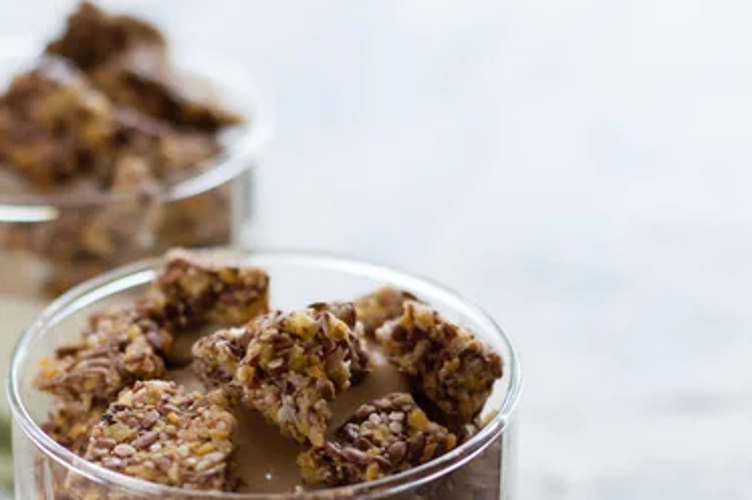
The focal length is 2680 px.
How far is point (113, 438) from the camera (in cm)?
40.5
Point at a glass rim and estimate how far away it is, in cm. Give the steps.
Position in the image: (293, 496)
Endpoints: (7, 380), (519, 396)
Apparent span = sqrt((519 - 7)^2 + (396 - 380)^2) = 512 px
True span: about 7.9 cm
Depth = focal length * true span / apparent span = 2680 * 7.9 / 512 = 41.4 cm
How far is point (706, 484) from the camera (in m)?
0.557
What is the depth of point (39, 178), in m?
0.517
